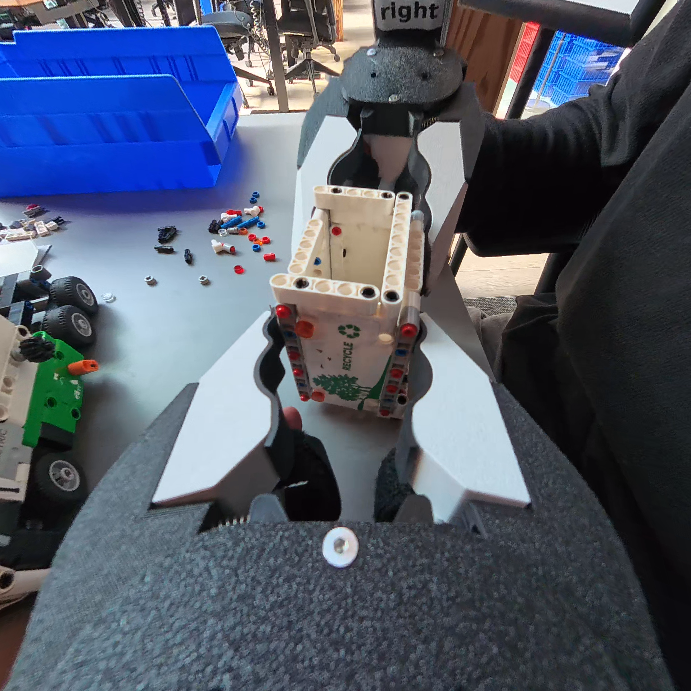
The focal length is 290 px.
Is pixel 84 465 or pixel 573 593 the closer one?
pixel 573 593

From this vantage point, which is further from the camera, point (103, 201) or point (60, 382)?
point (103, 201)

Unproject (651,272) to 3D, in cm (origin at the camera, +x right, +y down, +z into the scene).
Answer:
(19.1, -4.5, 18.1)

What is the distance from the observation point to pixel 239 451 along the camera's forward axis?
69mm

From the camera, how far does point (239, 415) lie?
79 mm

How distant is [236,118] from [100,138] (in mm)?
168

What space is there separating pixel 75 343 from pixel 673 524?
0.39m

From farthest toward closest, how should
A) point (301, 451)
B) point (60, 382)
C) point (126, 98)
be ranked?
point (126, 98), point (60, 382), point (301, 451)

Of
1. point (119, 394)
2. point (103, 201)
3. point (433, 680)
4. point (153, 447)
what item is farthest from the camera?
point (103, 201)

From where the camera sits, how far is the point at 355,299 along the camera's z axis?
9.9cm

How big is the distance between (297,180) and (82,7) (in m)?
3.92

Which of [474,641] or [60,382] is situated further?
[60,382]

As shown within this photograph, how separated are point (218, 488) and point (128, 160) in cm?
39.1

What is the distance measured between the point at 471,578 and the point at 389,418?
11.9 centimetres

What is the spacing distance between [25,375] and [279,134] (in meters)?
0.43

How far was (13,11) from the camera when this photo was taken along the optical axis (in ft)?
6.23

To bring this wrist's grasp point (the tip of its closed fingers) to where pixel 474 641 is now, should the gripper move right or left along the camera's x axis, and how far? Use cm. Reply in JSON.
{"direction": "right", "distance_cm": 1.8}

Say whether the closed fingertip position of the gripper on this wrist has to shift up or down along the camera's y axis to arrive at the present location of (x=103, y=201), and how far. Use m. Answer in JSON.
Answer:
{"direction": "up", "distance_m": 0.149}

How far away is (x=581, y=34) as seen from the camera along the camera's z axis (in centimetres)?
36.5

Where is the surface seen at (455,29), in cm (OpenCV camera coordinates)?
(19.2, -55.2, 50.7)

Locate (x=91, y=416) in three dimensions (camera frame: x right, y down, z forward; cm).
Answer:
(-16.1, 4.5, 18.3)

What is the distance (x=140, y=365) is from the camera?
0.670 feet

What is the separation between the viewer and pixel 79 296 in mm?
215

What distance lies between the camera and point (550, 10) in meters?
0.37

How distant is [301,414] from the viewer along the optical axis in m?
0.18

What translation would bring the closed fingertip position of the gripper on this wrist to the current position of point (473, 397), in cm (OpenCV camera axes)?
(3.8, 3.0, -6.7)

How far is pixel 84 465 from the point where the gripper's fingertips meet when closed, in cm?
17.2
